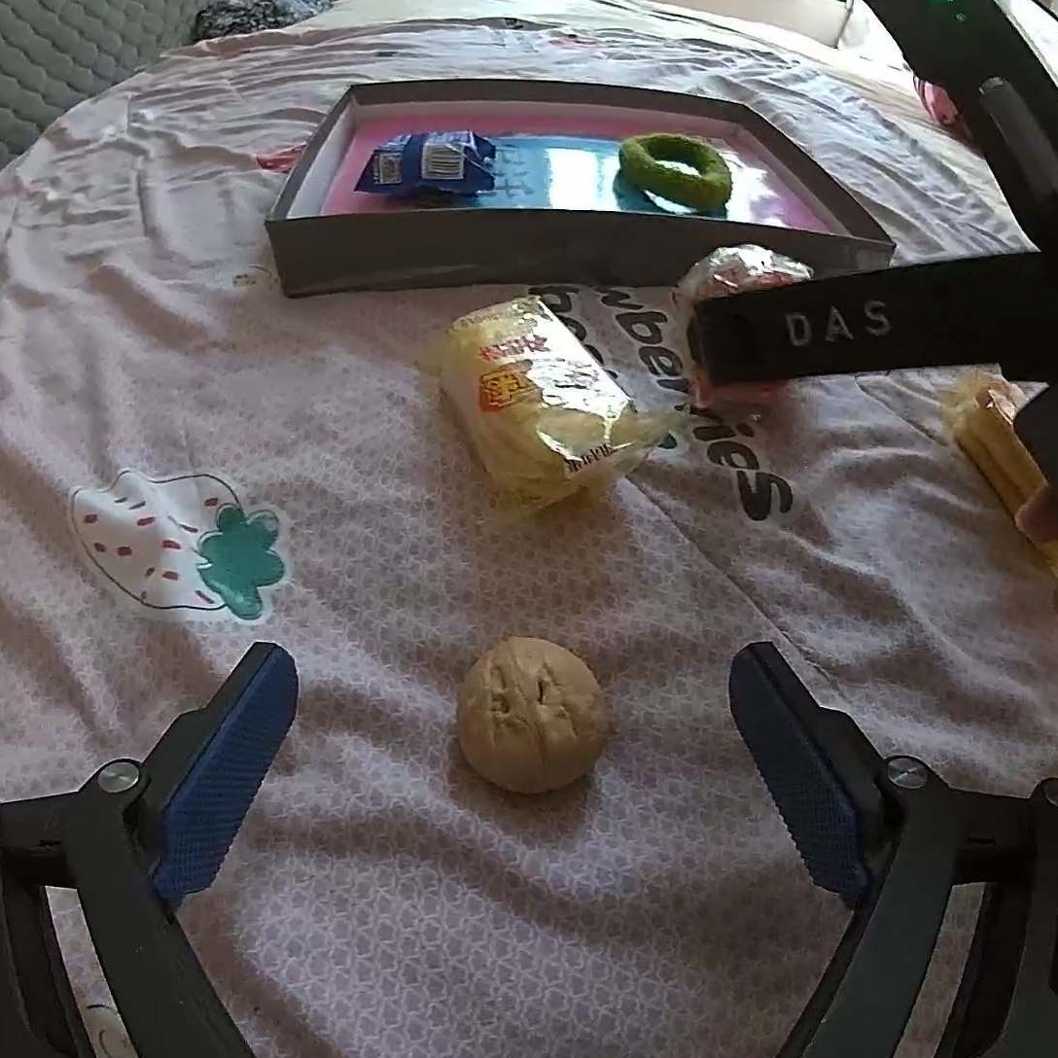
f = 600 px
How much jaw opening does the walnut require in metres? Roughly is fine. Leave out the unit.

0.03

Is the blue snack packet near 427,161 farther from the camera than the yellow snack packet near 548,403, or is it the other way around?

blue snack packet

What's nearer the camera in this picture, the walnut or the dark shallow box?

walnut

